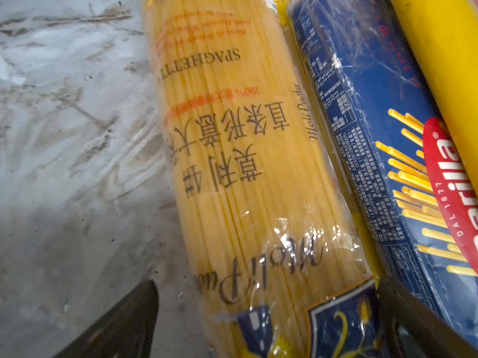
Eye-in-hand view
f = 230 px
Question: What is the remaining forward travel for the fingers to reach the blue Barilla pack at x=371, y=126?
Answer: 5.0 centimetres.

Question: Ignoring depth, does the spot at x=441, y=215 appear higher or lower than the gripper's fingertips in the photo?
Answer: Higher.

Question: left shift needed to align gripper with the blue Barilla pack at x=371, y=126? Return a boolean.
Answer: False

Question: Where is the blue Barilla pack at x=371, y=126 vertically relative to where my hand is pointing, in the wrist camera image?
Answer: Up: 5.2 centimetres.

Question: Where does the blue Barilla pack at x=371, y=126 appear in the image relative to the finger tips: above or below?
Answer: Above.

